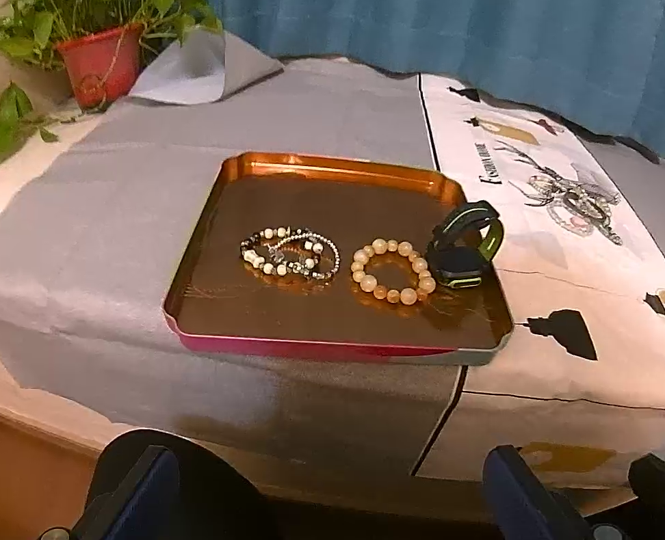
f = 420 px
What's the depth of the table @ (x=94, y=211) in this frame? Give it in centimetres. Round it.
Roughly 39 cm from the viewpoint.
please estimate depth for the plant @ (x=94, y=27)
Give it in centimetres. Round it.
The depth is 53 cm.
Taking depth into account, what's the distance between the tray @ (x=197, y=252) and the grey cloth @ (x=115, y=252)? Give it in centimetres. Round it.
About 8 cm apart.
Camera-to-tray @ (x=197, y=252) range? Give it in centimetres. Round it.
The tray @ (x=197, y=252) sits about 34 cm away.
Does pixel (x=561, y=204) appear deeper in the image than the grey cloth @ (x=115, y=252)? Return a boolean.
True
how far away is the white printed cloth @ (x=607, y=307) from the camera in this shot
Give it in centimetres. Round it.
I'd say 34 cm.
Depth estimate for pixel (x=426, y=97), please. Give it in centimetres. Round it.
Maybe 72 cm.
